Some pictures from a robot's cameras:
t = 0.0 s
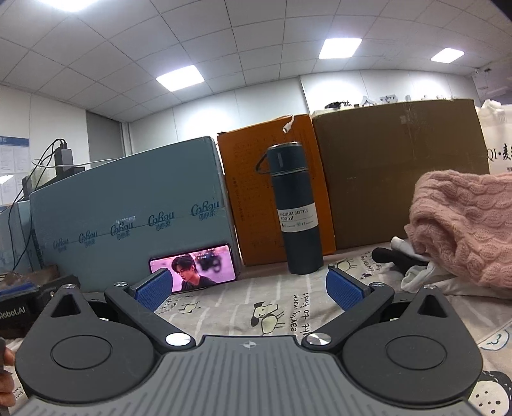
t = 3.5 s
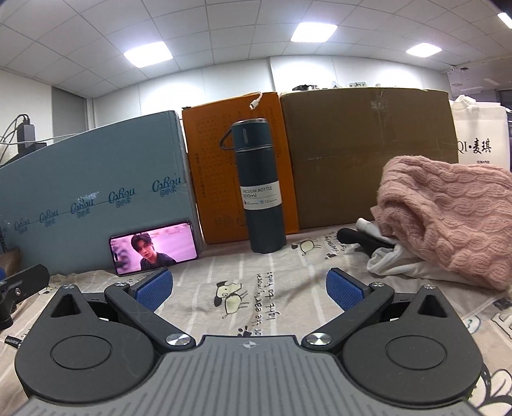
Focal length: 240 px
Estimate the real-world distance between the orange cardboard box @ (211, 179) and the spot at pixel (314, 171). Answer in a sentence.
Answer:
Measured in 3D, the distance from the orange cardboard box @ (211, 179) to the spot at pixel (314, 171) is 0.20 m.
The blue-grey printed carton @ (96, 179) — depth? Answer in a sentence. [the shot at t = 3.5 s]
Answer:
The depth of the blue-grey printed carton @ (96, 179) is 0.37 m.
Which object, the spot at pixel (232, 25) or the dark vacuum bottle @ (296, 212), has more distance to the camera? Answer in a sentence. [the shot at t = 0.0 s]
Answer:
Comparing how far the spot at pixel (232, 25) and the dark vacuum bottle @ (296, 212) are from the camera, the farther is the spot at pixel (232, 25).
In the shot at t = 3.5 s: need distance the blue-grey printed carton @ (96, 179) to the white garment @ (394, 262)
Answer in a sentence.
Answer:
As the crow flies, the blue-grey printed carton @ (96, 179) to the white garment @ (394, 262) is 0.48 m.
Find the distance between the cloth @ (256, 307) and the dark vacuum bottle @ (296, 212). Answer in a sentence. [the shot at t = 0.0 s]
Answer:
A string stretched from the cloth @ (256, 307) to the dark vacuum bottle @ (296, 212) would measure 0.17 m.
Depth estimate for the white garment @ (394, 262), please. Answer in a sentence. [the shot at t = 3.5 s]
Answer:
The image puts the white garment @ (394, 262) at a depth of 0.24 m.
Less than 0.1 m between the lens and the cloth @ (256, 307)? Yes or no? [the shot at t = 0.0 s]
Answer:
No
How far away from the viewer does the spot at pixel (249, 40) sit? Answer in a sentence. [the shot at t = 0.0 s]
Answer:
The scene depth at the spot at pixel (249, 40) is 2.35 m.
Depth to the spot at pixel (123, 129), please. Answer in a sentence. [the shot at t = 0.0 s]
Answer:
The spot at pixel (123, 129) is at a depth of 3.89 m.
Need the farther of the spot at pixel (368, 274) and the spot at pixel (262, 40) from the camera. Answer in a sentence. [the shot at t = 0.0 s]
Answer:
Between the spot at pixel (262, 40) and the spot at pixel (368, 274), the one that lies farther from the camera is the spot at pixel (262, 40).
